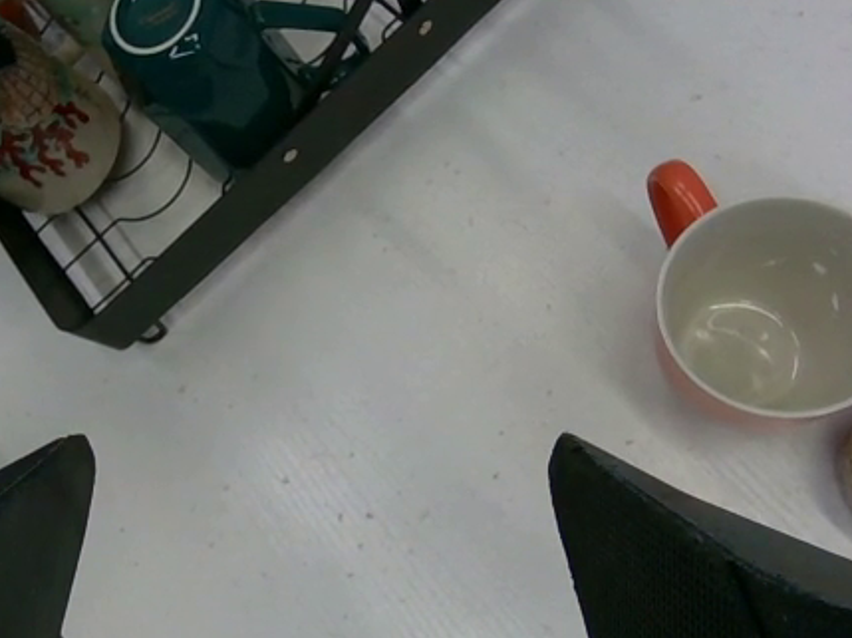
Would the mug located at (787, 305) mostly fit inside a crop of the image's left half? Answer: no
Which half of a non-mirrored copy of this photo contains the mug, right or left? Answer: right
